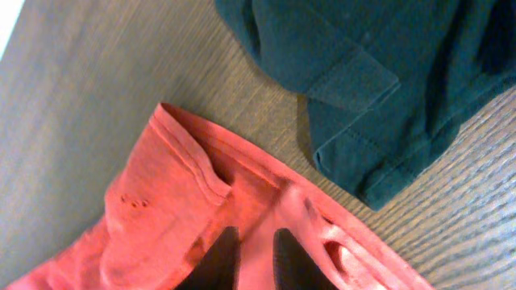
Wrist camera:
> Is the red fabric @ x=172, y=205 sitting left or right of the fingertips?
Left
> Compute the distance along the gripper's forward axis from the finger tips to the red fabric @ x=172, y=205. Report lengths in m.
0.060 metres
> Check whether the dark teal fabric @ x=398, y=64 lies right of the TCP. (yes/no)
Yes
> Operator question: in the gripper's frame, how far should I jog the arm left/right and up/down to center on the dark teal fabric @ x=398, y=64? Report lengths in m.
Right 0.067 metres, up 0.054 metres
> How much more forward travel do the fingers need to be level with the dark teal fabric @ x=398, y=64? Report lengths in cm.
5.6 centimetres
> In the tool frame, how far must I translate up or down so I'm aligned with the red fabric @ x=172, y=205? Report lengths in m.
Down 0.031 metres
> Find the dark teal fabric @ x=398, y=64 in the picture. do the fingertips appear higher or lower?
Lower
